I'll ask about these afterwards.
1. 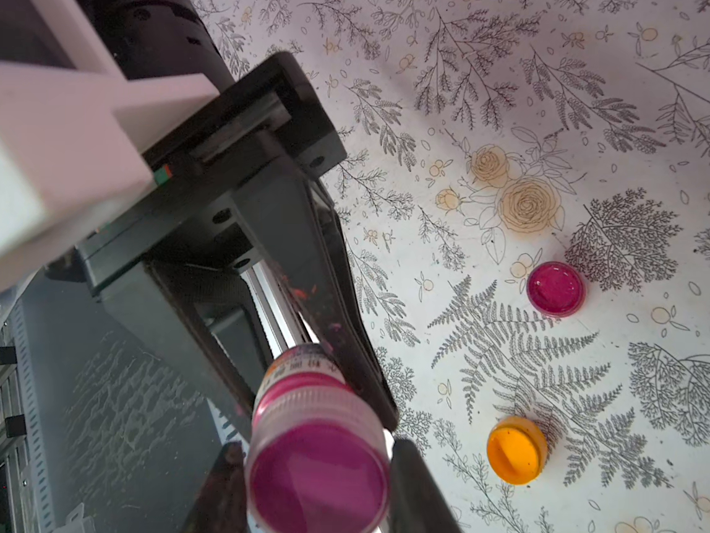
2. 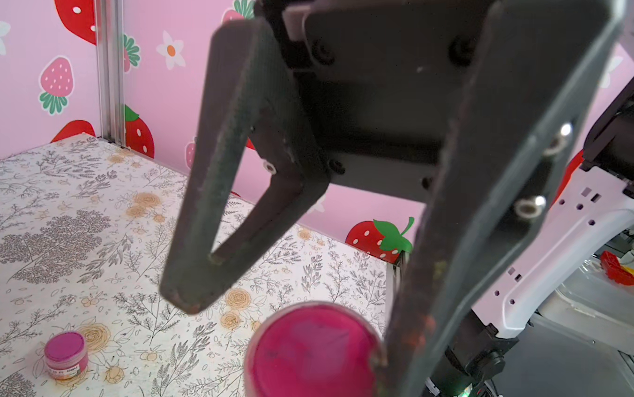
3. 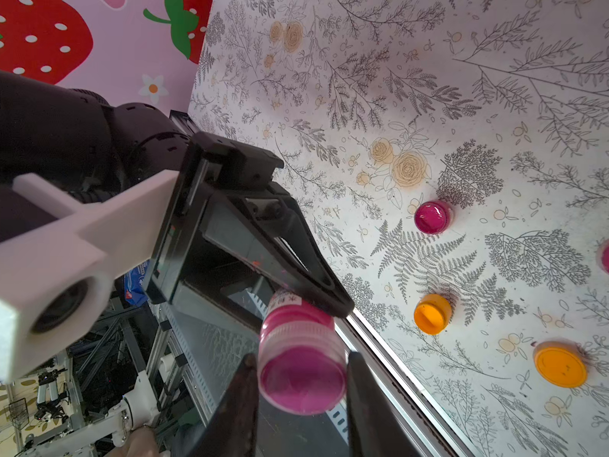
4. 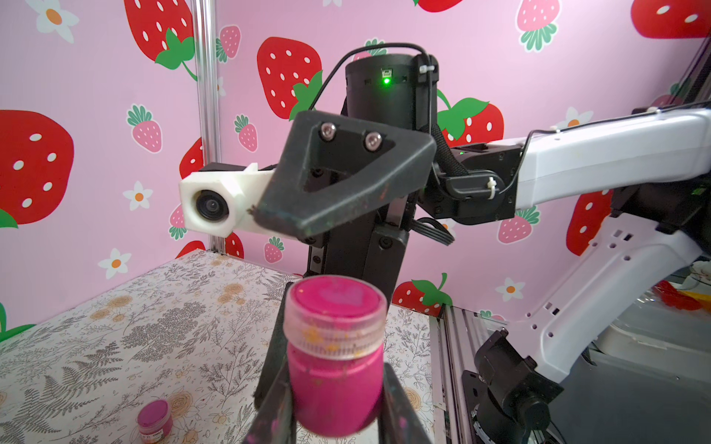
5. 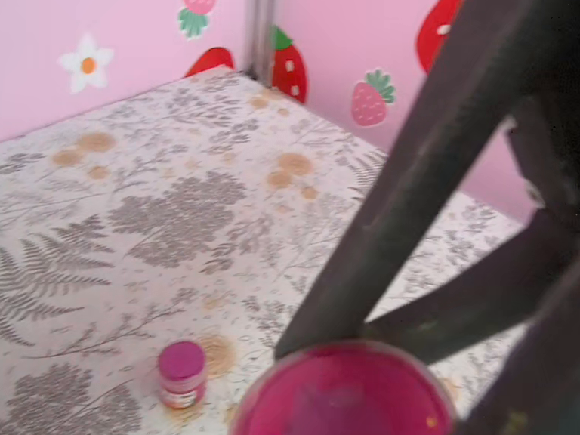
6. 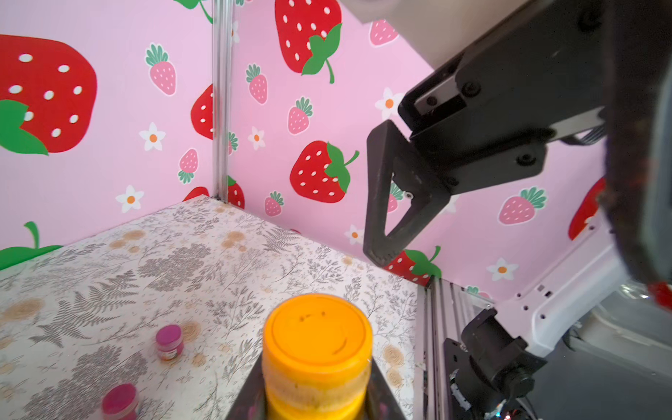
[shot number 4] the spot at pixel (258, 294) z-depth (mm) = 591
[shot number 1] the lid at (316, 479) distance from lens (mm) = 87
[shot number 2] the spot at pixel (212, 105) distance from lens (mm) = 90
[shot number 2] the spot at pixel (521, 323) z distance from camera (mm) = 345
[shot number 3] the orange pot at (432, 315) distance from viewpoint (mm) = 272
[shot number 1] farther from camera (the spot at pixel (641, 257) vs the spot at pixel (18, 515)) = spot at pixel (18, 515)
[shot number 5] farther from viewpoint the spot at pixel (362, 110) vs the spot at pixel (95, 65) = spot at pixel (362, 110)
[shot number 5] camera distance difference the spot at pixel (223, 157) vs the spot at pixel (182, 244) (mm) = 113
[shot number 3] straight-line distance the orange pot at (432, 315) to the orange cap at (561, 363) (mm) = 104
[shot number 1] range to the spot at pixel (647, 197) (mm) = 269
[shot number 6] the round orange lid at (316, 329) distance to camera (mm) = 68
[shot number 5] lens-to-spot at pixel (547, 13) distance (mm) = 66
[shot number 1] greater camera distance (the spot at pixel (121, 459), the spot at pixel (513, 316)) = spot at pixel (121, 459)
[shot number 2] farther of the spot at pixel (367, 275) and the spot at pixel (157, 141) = spot at pixel (157, 141)
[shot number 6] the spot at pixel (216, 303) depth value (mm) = 430
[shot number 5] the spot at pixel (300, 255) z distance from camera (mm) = 495
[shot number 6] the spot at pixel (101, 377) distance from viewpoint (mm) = 294
